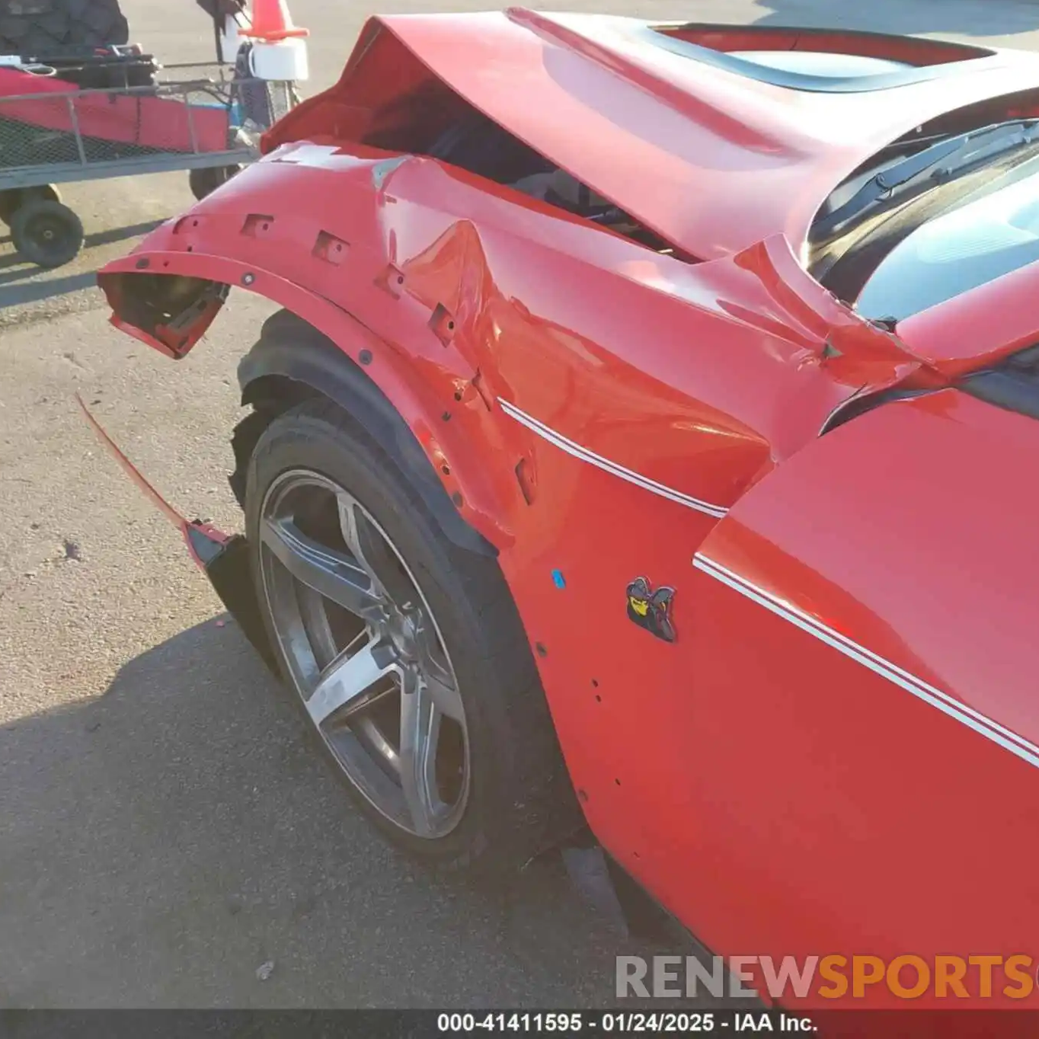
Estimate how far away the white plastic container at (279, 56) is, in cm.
576.2
